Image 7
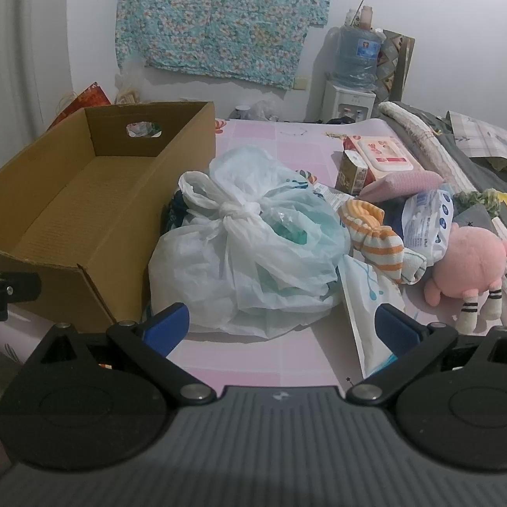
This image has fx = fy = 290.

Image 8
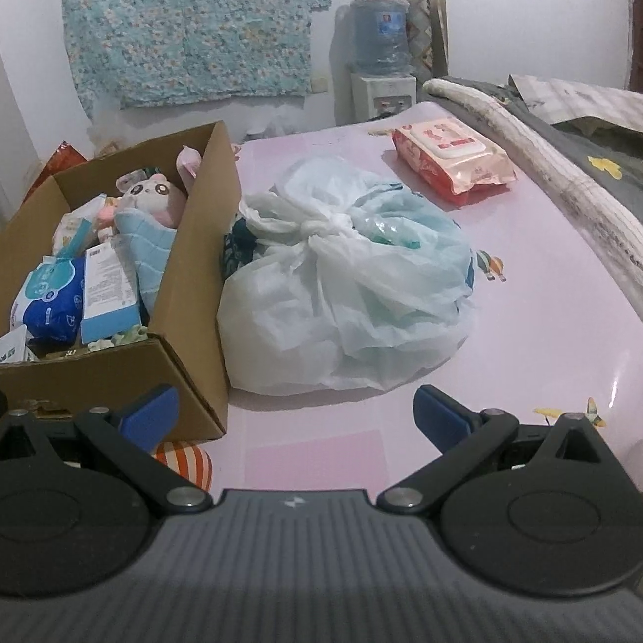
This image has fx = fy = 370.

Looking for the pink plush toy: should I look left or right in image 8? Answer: left
